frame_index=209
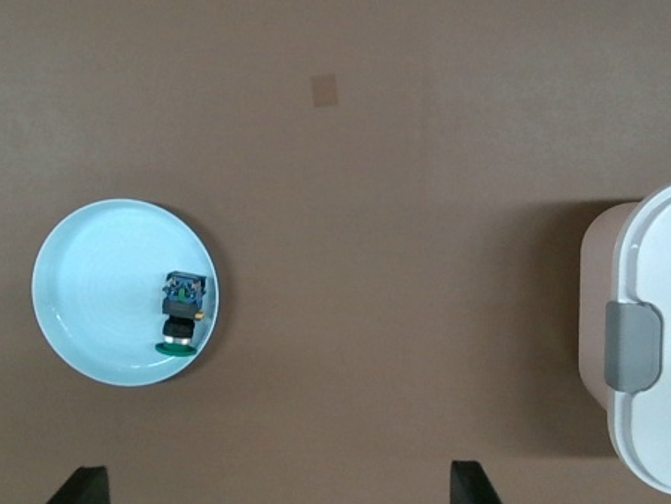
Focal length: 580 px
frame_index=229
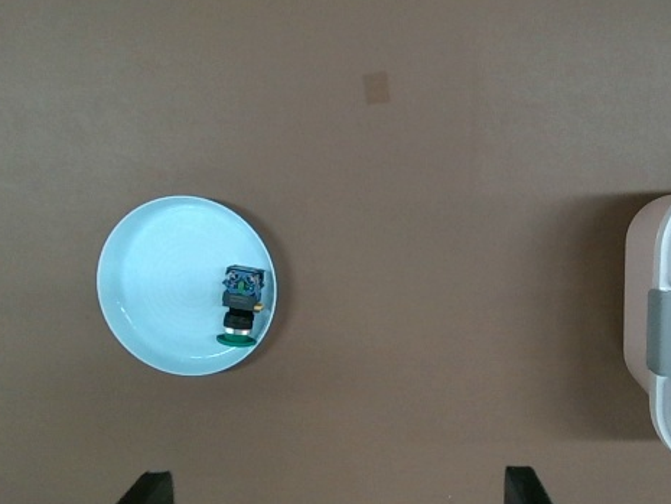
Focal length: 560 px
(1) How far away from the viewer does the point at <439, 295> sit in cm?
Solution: 56.3 cm.
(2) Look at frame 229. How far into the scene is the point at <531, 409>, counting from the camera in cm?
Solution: 56.4 cm.
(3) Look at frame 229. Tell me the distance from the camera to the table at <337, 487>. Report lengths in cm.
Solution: 60.0 cm.
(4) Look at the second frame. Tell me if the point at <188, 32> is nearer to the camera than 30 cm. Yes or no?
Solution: No.
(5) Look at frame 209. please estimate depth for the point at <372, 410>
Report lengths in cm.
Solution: 57.9 cm.
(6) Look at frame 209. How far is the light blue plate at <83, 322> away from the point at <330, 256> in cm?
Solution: 25.7 cm.
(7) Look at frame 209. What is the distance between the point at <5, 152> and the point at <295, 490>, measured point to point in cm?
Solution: 44.8 cm.
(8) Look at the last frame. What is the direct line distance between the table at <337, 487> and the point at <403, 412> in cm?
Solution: 11.3 cm.
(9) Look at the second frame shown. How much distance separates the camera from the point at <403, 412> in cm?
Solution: 58.1 cm.
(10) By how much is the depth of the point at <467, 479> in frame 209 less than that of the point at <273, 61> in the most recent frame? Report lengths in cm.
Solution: 41.9 cm.
